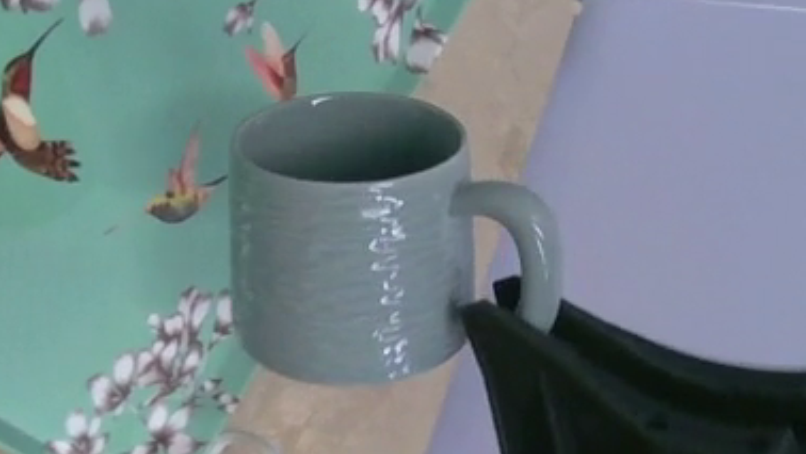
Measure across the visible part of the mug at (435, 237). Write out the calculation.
True span ≈ 11.8 cm
Edges: (231, 237), (557, 237)
Apparent span = 557 - 231 = 326 px
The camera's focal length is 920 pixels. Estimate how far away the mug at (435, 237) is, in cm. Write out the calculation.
Depth = focal length · true span / apparent span = 920 · 11.8 / 326 = 33.3 cm
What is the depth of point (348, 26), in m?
0.533
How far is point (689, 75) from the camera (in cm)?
79.9
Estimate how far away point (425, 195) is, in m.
0.317
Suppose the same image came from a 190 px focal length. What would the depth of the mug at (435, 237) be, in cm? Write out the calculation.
Depth = focal length · true span / apparent span = 190 · 11.8 / 326 = 6.9 cm
